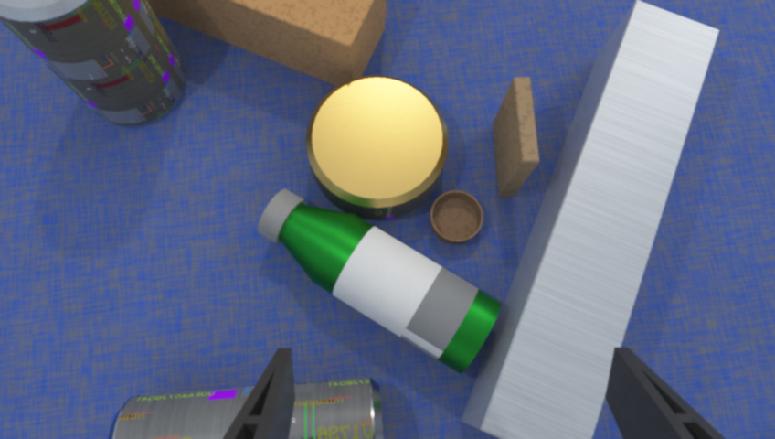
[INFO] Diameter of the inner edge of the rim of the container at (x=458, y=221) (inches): 1.2
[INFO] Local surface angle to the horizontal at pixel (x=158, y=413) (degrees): 40
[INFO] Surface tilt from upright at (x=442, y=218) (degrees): 90
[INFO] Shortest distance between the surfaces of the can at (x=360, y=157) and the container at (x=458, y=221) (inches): 0.2
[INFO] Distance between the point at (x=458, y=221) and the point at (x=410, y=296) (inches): 3.0
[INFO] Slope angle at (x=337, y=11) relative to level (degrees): 0
